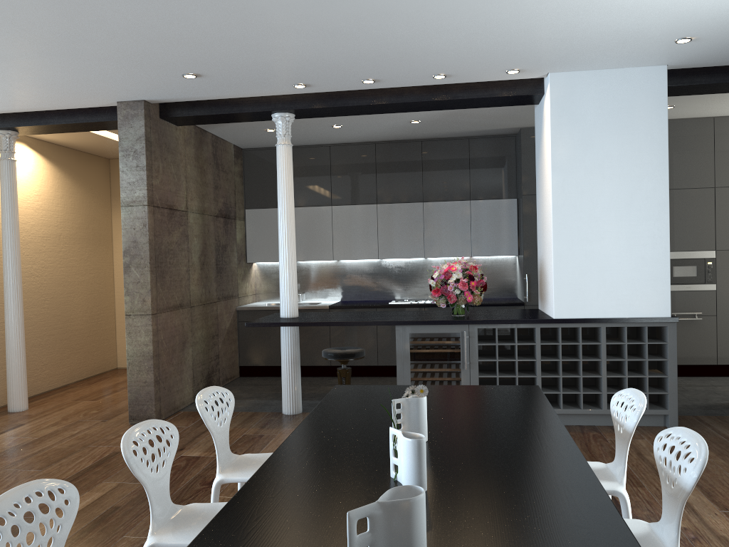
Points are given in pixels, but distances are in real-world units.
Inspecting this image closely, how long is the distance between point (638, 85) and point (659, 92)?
7.0 inches

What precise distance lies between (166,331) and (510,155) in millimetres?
4643

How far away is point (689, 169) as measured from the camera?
727 centimetres

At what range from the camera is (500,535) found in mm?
1724

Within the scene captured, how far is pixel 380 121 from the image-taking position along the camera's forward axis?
6989mm

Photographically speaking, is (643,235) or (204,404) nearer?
(204,404)

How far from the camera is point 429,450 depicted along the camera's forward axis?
249 cm

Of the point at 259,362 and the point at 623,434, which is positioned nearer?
the point at 623,434

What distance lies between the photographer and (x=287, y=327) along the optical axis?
608 cm

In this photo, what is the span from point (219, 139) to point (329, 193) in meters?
1.55

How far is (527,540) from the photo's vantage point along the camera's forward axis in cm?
169

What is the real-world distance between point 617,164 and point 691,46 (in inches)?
39.5

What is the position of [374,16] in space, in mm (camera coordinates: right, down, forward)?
(60, -1600, 3924)

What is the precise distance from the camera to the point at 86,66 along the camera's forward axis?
4770 mm

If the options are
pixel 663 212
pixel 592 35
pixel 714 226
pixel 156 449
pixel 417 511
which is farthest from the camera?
pixel 714 226

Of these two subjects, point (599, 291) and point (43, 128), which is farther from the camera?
point (43, 128)

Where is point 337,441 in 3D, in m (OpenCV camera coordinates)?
(-0.11, 0.70, 2.64)

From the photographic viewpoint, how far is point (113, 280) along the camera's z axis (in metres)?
9.01

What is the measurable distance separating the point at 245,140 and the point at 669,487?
262 inches

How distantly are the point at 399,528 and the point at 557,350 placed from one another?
169 inches

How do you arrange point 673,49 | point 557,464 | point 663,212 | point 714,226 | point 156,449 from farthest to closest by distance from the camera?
point 714,226
point 663,212
point 673,49
point 156,449
point 557,464

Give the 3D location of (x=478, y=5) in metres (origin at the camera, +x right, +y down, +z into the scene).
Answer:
(0.68, -1.61, 3.80)

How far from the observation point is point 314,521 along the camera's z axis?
6.06 feet
